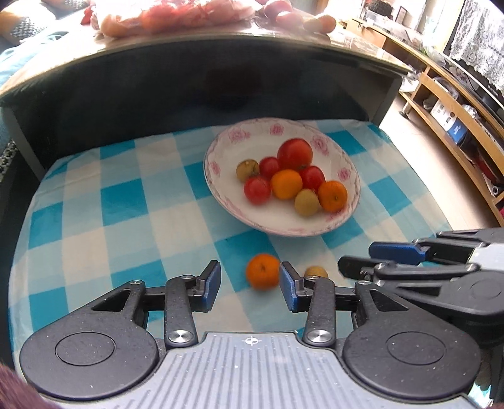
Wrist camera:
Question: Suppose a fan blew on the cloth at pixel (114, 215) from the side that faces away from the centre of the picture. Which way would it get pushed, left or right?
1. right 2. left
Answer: 1

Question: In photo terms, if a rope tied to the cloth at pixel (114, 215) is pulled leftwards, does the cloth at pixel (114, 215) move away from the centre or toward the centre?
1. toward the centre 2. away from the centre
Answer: 2

